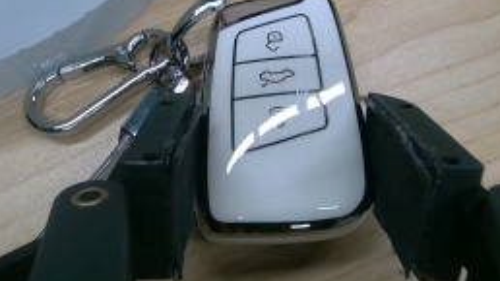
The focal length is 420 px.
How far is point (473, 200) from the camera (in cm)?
6.7
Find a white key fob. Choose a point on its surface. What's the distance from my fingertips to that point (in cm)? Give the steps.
Where the fingertips would meet: pixel (278, 127), depth: about 11.2 cm
White key fob: pixel (281, 194), depth: about 8.2 cm
Ahead = object depth - fingertip depth = 8.2 - 11.2 = -3.0 cm
Right of the fingertips: about -0.2 cm
Down from the fingertips: about 1.2 cm
Distance = sqrt(ahead^2 + right^2 + down^2) = sqrt((-3.0)^2 + (-0.2)^2 + 1.2^2) = 3.2 cm
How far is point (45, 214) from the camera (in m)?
0.108
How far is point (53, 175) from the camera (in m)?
0.113
